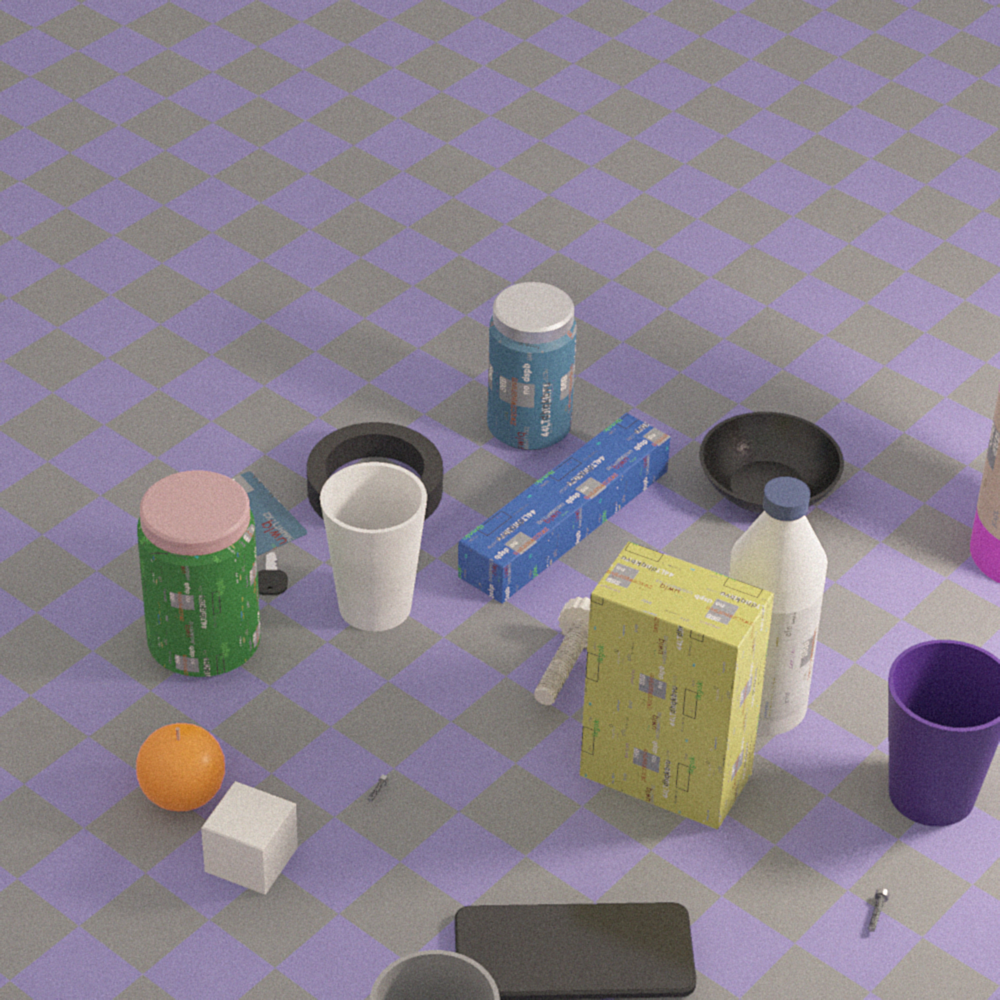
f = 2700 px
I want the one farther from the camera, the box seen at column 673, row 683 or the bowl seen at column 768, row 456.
The bowl.
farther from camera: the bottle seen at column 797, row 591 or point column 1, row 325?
Point column 1, row 325.
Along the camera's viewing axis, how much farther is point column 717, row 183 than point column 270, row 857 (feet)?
2.1 ft.
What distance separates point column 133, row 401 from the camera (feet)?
7.1 ft.
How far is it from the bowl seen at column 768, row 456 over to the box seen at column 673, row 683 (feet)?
1.3 ft.
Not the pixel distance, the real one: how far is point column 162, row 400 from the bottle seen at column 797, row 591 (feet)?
2.0 ft.
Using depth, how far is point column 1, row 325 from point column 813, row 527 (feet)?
2.3 ft.
